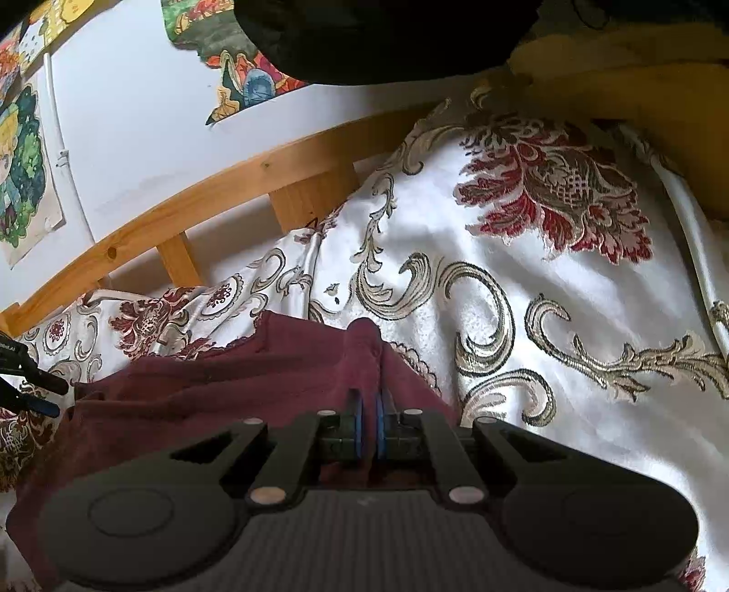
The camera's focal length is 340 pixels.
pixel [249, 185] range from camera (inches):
16.0
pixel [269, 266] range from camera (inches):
14.8
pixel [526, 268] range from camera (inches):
7.0
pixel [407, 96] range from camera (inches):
16.8
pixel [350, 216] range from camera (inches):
13.2
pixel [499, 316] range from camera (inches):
6.7
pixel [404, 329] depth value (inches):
8.6
